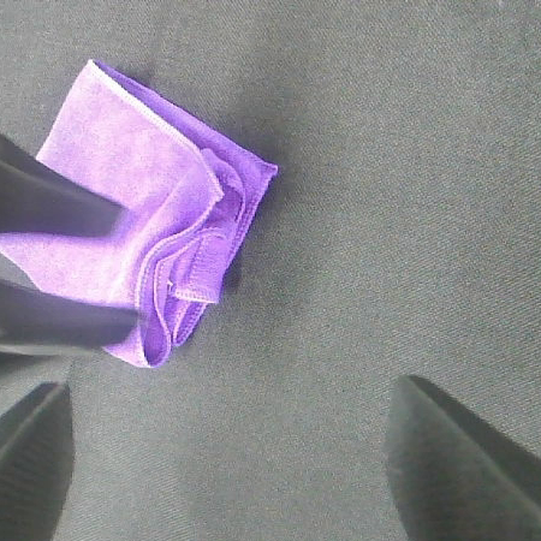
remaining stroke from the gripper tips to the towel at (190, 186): 26 cm.
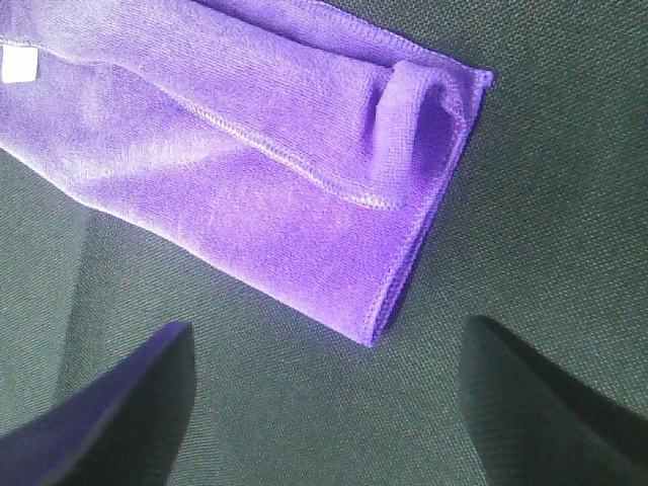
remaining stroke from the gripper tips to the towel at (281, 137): 12 cm.
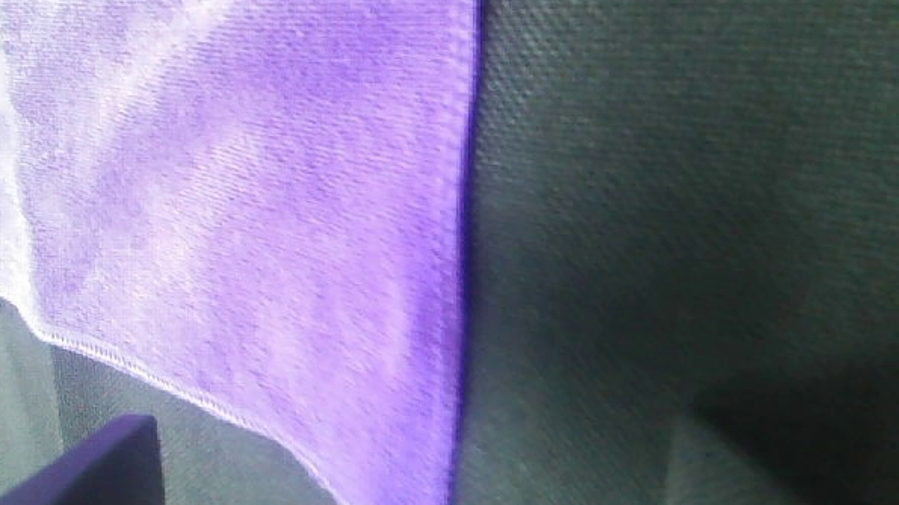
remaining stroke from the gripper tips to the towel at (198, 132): 6 cm.
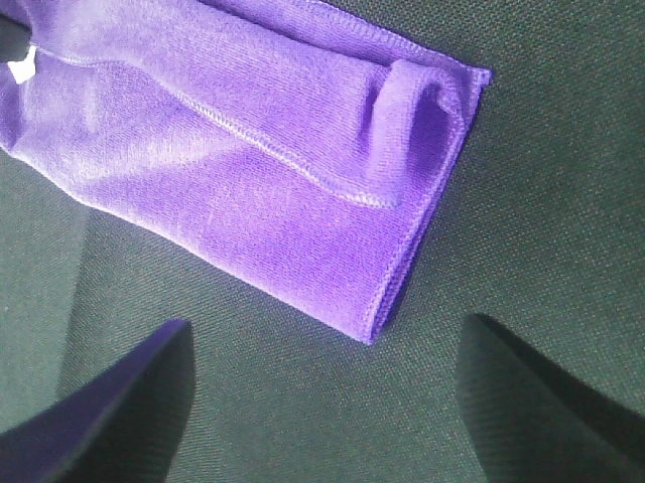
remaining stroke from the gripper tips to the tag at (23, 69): 19 cm.
